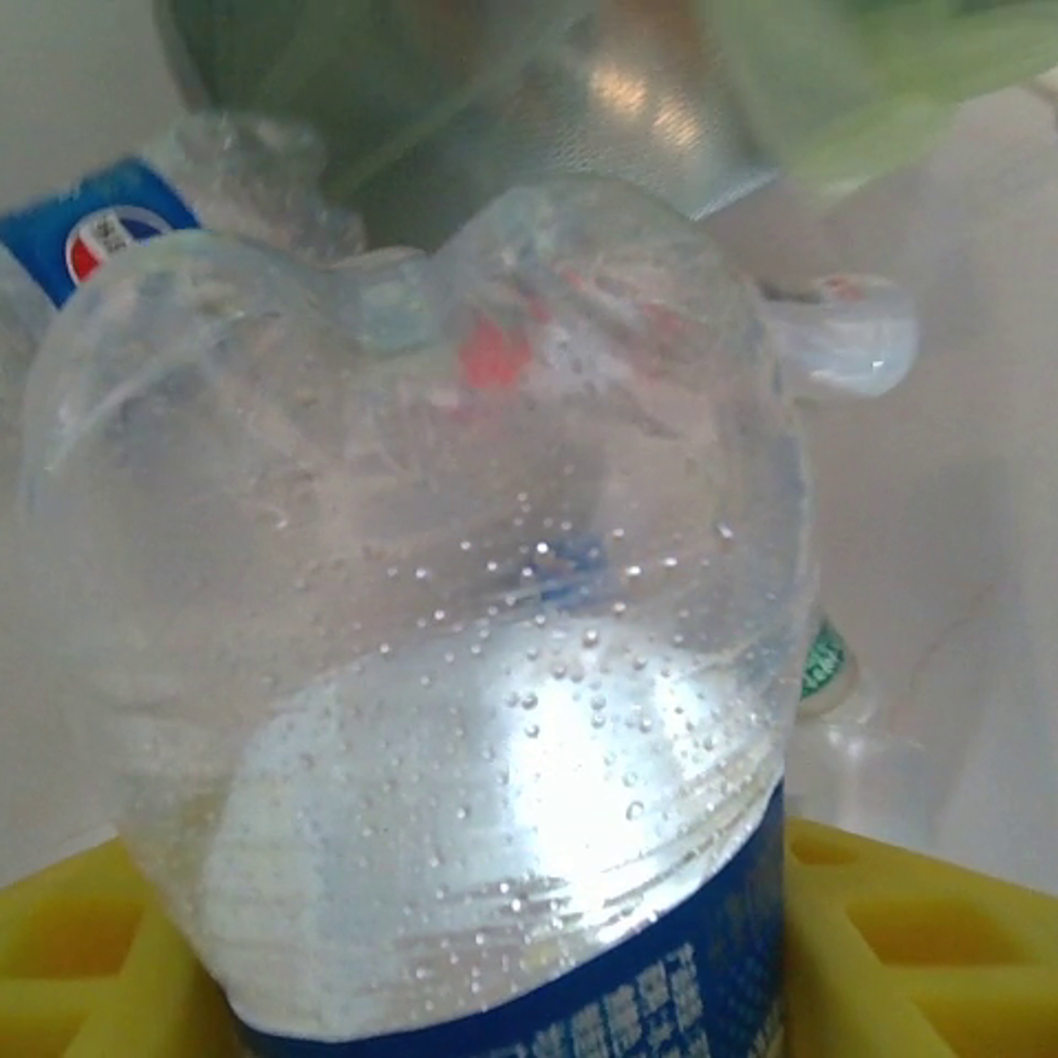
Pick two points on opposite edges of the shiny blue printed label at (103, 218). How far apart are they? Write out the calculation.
Physical size ≈ 4.0 cm
Endpoints: (23, 265), (164, 183)
Apparent size = sqrt((164 - 23)^2 + (265 - 183)^2) = 163 px
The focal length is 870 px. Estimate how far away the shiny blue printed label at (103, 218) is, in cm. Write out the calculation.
Distance = focal length * physical size / apparent size = 870 * 4.0 / 163 = 21.3 cm
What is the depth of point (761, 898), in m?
0.06
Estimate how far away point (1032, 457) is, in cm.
53.0
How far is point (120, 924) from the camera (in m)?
0.07
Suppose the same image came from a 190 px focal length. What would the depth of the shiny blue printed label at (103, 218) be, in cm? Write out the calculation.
Distance = focal length * physical size / apparent size = 190 * 4.0 / 163 = 4.7 cm
